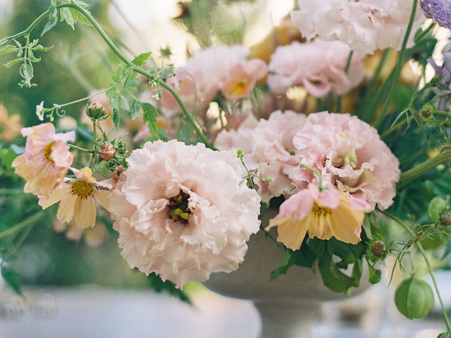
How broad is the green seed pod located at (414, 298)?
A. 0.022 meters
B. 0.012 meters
A. 0.022 meters
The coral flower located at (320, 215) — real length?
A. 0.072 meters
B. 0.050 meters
B. 0.050 meters
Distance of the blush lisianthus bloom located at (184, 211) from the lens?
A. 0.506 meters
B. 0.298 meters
A. 0.506 meters
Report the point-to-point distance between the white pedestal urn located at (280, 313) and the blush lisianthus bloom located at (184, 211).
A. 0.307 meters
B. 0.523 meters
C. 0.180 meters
C. 0.180 meters
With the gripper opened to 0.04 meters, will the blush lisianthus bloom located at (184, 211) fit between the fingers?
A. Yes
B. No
B. No
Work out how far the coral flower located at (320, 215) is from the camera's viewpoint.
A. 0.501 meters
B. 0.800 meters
A. 0.501 meters
